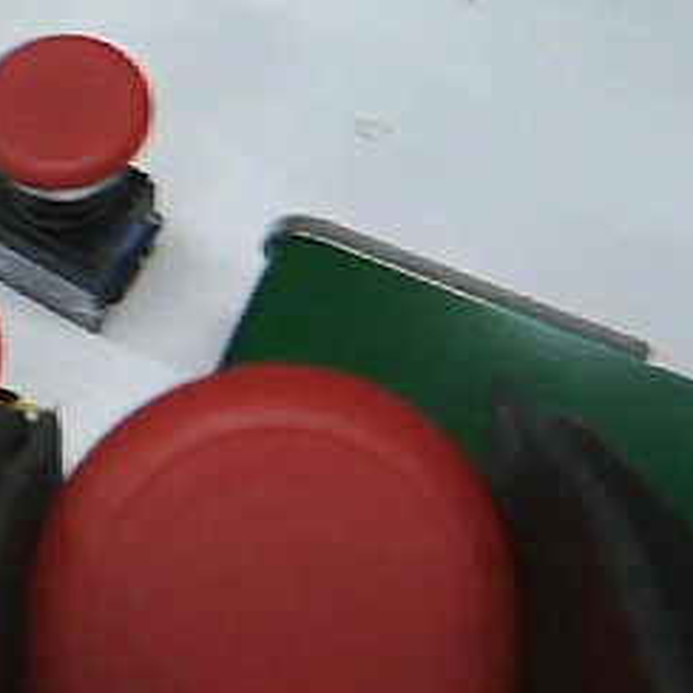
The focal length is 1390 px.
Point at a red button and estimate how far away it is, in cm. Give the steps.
Pixel: (274, 589)
Edges: (32, 637), (518, 637)
Apparent span = 518 − 32 = 486 px
Real span ≈ 3.6 cm
Distance = focal length × real span ÷ apparent span = 1390 × 3.6 ÷ 486 = 10.3 cm
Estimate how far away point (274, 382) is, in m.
0.112
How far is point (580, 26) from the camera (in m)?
0.406
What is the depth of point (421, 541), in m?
0.105
